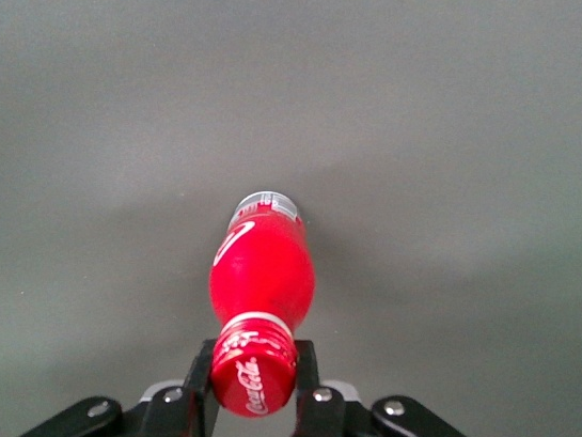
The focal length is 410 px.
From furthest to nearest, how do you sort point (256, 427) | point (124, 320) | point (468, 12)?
point (256, 427) → point (124, 320) → point (468, 12)

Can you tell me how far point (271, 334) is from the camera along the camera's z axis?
0.432 feet

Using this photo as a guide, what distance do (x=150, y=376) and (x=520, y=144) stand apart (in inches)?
13.79

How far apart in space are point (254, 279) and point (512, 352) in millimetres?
300

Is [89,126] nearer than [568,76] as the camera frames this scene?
Yes

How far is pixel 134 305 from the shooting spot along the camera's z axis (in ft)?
1.057

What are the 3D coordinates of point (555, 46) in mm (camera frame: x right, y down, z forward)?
(194, -127, 307)

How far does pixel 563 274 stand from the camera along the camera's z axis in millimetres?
350

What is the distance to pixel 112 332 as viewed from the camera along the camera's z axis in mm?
326

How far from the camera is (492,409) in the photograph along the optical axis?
0.375 meters

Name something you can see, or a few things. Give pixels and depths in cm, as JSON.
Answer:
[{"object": "bottle", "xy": [263, 275], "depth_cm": 17.0}]

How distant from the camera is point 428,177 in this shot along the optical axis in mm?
320

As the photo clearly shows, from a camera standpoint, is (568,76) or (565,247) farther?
(565,247)

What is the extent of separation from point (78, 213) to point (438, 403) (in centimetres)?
34.3

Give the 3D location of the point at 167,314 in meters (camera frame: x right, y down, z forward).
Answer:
(-0.099, 0.077, 0.326)

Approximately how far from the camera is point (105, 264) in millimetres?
313

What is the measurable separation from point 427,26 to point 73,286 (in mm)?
329

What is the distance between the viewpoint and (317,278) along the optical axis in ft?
1.086
